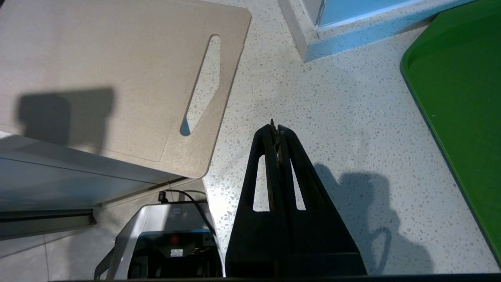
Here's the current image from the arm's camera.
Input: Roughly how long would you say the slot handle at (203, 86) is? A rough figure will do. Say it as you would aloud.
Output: one hundred twenty-five millimetres
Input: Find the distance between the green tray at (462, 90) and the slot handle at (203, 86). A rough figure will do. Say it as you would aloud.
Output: three hundred twelve millimetres
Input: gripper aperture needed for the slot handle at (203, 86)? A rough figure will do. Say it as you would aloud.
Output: thirty millimetres
